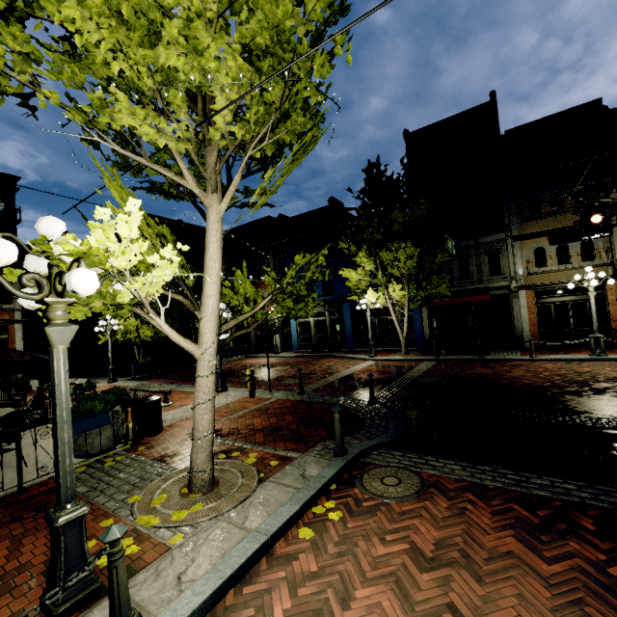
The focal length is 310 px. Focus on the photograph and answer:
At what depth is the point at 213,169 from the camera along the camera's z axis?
4242 millimetres

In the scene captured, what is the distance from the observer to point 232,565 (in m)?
3.18

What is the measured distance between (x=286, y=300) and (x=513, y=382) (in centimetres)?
881

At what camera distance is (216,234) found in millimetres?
4652

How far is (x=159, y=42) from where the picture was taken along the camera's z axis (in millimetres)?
3084

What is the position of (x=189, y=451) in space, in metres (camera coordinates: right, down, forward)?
(-2.45, 2.95, 6.35)

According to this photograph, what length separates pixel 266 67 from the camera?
342 centimetres

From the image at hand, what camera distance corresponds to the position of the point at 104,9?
2.80 metres

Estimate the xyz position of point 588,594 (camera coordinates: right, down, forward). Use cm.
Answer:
(246, 251, 271)

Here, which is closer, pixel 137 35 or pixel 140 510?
pixel 137 35

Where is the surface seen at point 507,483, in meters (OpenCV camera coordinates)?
(2.88, 2.53, 4.46)

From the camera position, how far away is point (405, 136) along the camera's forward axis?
802 inches

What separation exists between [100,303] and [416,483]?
16.0ft

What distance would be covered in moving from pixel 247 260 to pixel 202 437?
999 inches

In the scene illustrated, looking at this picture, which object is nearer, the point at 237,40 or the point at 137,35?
the point at 137,35

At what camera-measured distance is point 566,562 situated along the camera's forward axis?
10.00 ft

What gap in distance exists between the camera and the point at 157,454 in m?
6.36

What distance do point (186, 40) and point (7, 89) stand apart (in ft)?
6.11

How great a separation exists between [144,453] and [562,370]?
44.3 feet

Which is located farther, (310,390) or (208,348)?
(310,390)

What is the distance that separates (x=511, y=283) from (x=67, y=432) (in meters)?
20.0

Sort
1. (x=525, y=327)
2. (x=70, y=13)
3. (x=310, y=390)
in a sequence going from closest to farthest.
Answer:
(x=70, y=13) → (x=310, y=390) → (x=525, y=327)

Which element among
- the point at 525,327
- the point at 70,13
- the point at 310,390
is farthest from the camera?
the point at 525,327
